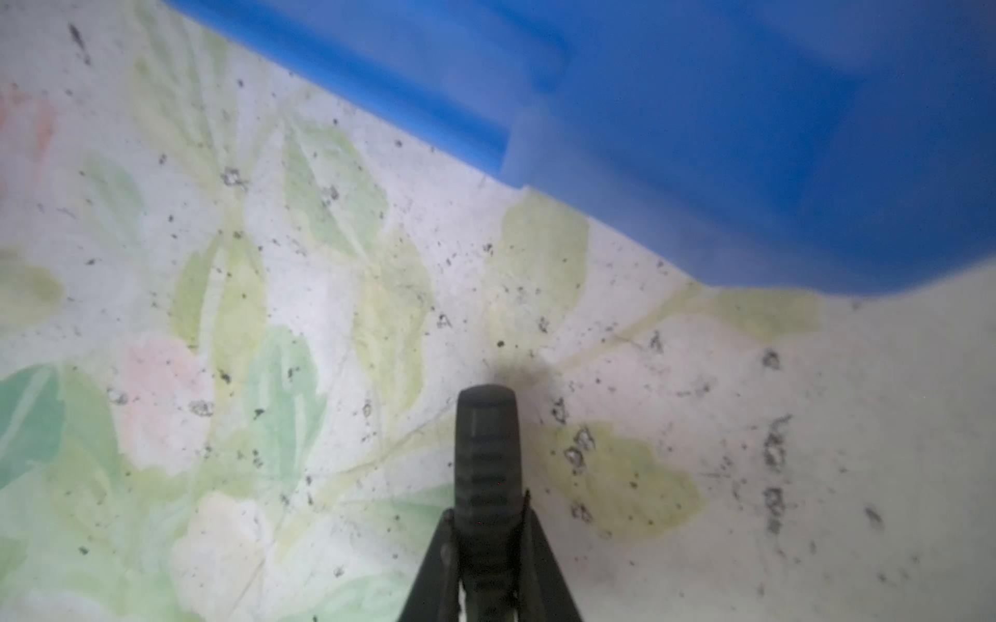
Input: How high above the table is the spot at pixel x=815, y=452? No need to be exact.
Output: around 0 cm
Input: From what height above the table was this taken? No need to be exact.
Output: around 9 cm
